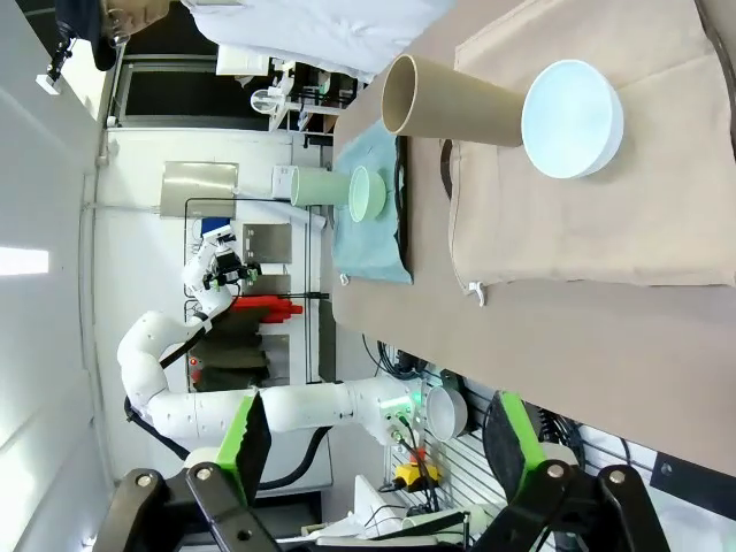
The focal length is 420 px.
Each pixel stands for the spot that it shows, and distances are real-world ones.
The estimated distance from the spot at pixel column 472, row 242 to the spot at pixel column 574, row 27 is 30.0 cm.
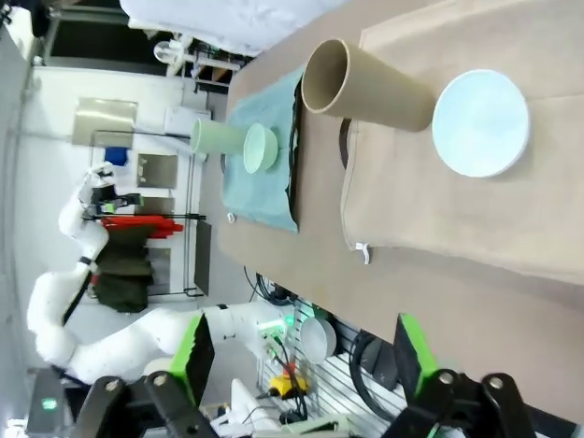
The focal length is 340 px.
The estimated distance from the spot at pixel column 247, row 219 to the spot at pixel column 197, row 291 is 391.4 cm.
